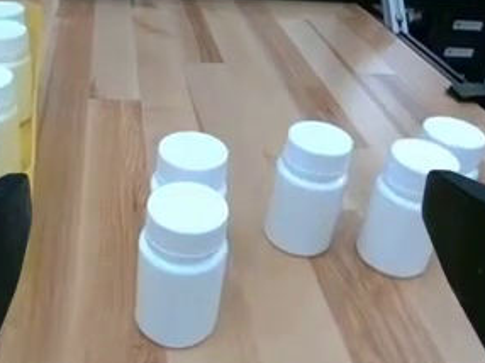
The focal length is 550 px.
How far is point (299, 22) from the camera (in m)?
0.675
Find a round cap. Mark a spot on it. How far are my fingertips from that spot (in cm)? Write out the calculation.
Where the fingertips would meet: at (235, 199), depth ≈ 11.0 cm
Round cap: at (185, 207), depth ≈ 23.5 cm
Forward = object depth − fingertip depth = 23.5 − 11.0 = 12.5 cm
Right of the fingertips ≈ -0.9 cm
Down from the fingertips ≈ 2.6 cm
Distance = √(forward² + right² + down²) = √(12.5² + (-0.9)² + 2.6²) = 12.8 cm
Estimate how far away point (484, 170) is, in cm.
41.5
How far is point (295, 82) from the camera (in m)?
0.525
